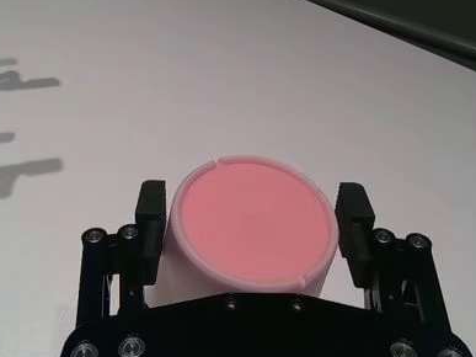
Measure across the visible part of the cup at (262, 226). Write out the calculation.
Physical size ≈ 5.3 cm
Edge pixels: (166, 232), (336, 222)
Size in pixels = √((336 − 166)² + (232 − 222)²) = 170 px
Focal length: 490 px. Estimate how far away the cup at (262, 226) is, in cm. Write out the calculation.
Depth = focal length × physical size / size in pixels = 490 × 5.3 / 170 = 15.3 cm
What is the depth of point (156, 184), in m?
0.175
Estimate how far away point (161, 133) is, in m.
0.304
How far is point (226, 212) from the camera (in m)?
0.153
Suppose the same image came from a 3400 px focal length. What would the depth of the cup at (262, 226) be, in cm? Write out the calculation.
Depth = focal length × physical size / size in pixels = 3400 × 5.3 / 170 = 106.0 cm
